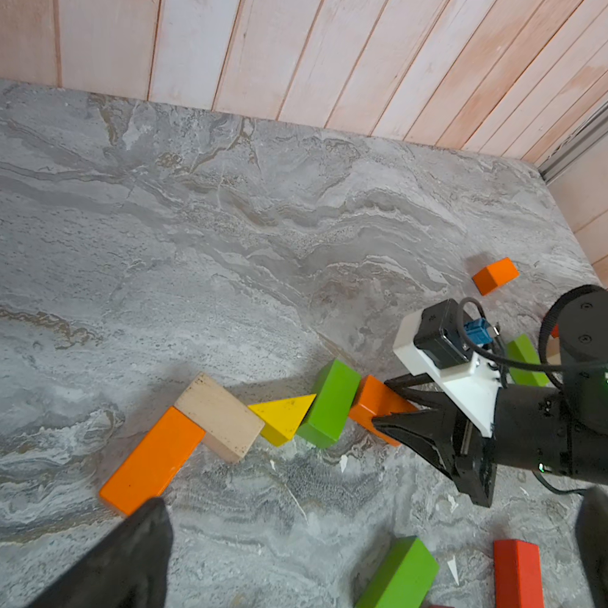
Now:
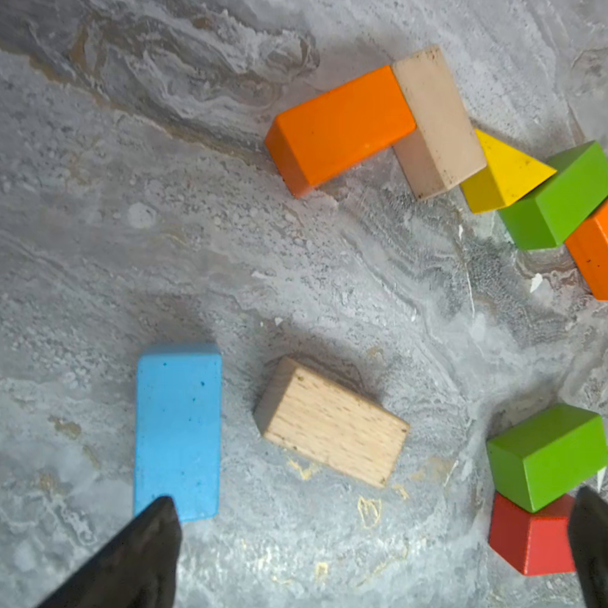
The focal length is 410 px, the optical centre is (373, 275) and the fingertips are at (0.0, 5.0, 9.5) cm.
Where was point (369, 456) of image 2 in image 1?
out of view
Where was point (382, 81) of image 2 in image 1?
[170, 418]
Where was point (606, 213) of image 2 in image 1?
[364, 395]
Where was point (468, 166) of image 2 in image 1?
[251, 433]
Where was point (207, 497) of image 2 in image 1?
out of view
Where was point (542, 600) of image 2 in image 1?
out of view
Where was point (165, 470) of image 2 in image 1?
out of view
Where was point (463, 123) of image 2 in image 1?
[237, 408]
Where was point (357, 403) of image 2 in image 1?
out of view
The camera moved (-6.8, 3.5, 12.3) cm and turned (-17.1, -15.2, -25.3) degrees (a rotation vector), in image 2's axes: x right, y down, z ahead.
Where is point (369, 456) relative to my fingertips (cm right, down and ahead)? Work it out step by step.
In image 1: out of view, so can't triangulate
Estimated depth ≈ 17.4 cm
Right of the camera ≈ -0.2 cm
Down from the camera ≈ 7.2 cm
Offset = (right, down, depth) − fingertips = (-0.2, 7.2, 17.4) − (0.0, 5.0, 9.5) = (-0.2, 2.2, 7.9) cm
Between the fingers? no
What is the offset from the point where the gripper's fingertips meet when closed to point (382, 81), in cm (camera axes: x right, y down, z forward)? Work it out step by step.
In image 1: (170, 418)
Lens distortion: small, but non-square pixels can throw off triangulation
Estimated depth ≈ 18.0 cm
Right of the camera ≈ 0.4 cm
Down from the camera ≈ -8.0 cm
Offset = (right, down, depth) − fingertips = (0.4, -8.0, 18.0) − (0.0, 5.0, 9.5) = (0.4, -13.0, 8.5) cm
Between the fingers? no
